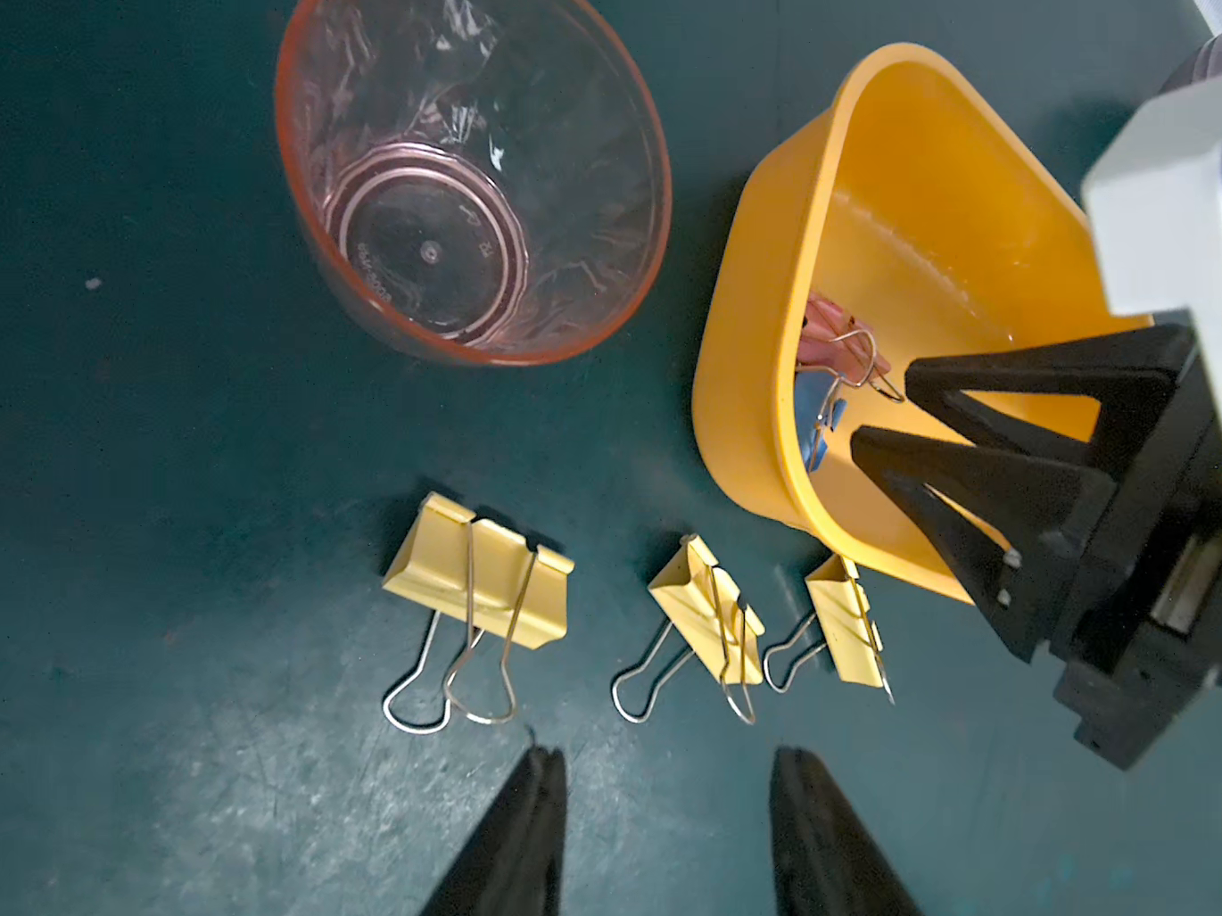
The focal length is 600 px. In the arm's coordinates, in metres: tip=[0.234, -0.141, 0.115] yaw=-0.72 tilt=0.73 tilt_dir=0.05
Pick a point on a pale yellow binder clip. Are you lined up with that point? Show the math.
Pale yellow binder clip: at (463, 567)
Going straight down, the gripper lands at: (498, 637)
Error right in the image: about -0.009 m
Error up in the image: about 0.020 m
Image right, in the arm's axes = (cos(yaw), sin(yaw)) = (cos(-0.72), sin(-0.72)) = (0.752, -0.659)
Image up, in the arm's axes = (-sin(yaw), cos(yaw)) = (0.659, 0.752)
Move = error right * image right + error up * image up = -0.009 * (0.752, -0.659) + 0.020 * (0.659, 0.752) = (0.006, 0.021) m
Goal = tip + move = (0.234, -0.141) + (0.006, 0.021) = (0.240, -0.120) m
Length of the move = sqrt(0.006^2 + 0.021^2) = 0.022 m
Lined up (within 0.02 m)? 0.022 >= 0.02, so no
